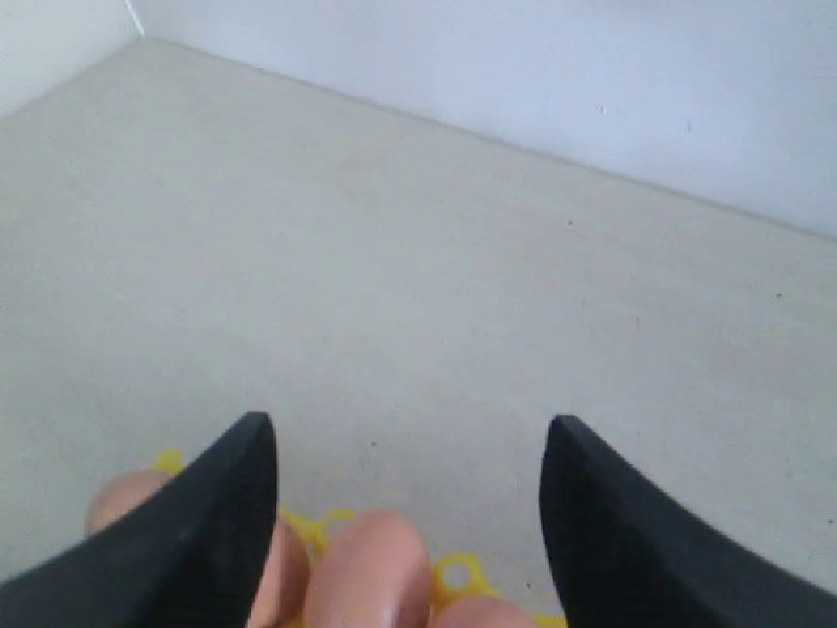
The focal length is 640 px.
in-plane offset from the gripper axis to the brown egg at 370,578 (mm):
left by 13 and down by 87
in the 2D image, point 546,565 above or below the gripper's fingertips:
below
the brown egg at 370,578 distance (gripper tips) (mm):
106
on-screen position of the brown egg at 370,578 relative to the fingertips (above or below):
below
